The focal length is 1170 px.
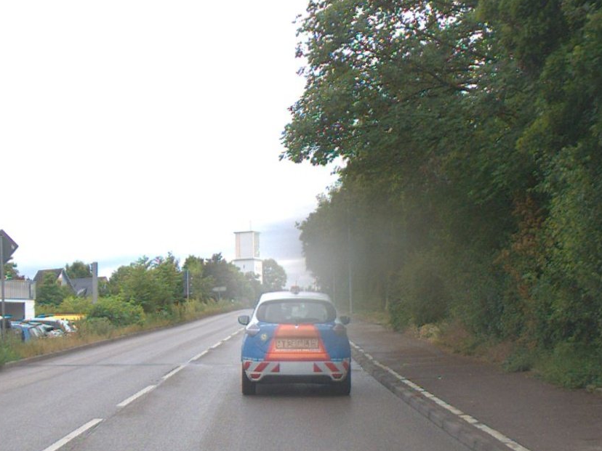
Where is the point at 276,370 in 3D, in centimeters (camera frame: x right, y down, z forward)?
(-36, 203, 1717)

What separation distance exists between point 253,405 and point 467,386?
11.3ft

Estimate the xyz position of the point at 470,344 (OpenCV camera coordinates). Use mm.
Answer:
(3703, 2482, 25716)

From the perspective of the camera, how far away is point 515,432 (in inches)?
468

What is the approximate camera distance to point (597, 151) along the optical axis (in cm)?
1488

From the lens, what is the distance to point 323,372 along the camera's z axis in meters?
17.1

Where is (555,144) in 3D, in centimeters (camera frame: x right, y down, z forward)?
(326, -99, 1525)

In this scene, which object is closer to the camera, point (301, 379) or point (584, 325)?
point (301, 379)

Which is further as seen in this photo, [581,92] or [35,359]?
[35,359]

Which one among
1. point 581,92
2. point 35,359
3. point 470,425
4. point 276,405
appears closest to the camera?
point 470,425

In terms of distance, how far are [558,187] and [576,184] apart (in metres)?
1.66

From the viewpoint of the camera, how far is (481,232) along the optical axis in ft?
91.9

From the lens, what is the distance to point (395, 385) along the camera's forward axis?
19.0 metres

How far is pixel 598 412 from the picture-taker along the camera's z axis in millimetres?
13456

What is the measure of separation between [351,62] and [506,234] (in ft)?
16.0

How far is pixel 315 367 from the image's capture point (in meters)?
17.0

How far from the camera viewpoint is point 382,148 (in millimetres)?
22807

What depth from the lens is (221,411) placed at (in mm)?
16404

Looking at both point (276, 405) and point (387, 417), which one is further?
point (276, 405)

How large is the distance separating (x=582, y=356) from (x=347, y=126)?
8.45m

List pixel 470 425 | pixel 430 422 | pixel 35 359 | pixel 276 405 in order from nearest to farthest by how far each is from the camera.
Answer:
pixel 470 425, pixel 430 422, pixel 276 405, pixel 35 359

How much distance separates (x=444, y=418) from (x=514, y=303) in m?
9.81

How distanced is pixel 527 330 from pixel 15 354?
11.9m
